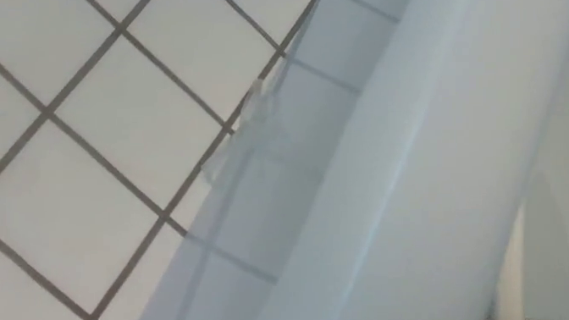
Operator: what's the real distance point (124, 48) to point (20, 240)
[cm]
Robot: 6.8 centimetres
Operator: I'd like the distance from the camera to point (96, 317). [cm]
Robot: 21.0 centimetres
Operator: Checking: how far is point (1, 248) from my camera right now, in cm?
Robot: 19.6 centimetres
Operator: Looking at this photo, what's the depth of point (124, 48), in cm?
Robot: 23.2 centimetres
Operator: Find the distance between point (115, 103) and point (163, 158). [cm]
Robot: 2.2 centimetres
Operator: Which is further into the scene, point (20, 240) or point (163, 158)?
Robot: point (163, 158)
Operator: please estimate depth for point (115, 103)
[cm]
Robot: 22.6 centimetres
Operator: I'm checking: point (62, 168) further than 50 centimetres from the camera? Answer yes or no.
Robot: no
